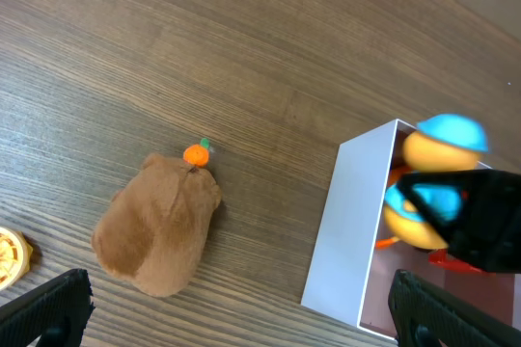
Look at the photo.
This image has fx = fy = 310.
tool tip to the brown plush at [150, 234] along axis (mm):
106
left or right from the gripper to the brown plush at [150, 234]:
left
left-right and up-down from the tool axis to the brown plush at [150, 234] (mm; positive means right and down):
-63, 61
